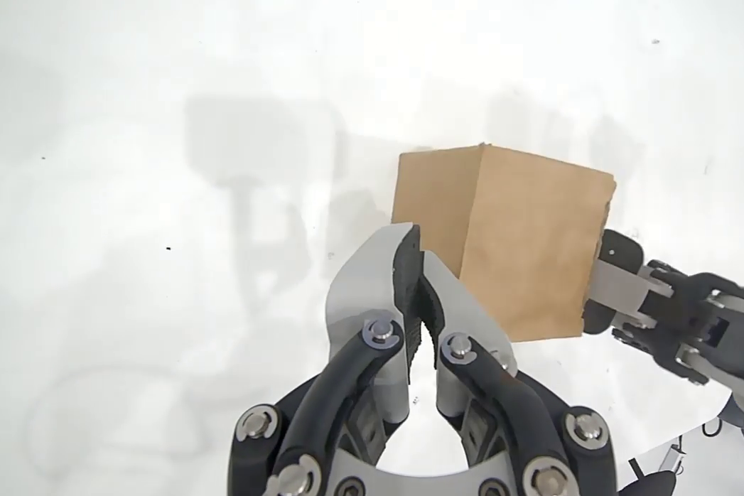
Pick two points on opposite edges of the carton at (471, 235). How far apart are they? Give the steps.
True size: about 10.6 cm
Edge pixels: (392, 218), (592, 263)
Size in the image = sqrt((592 - 392)^2 + (263 - 218)^2) = 205 px
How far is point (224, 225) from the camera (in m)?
0.16
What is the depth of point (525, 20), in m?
0.21
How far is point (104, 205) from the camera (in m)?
0.14
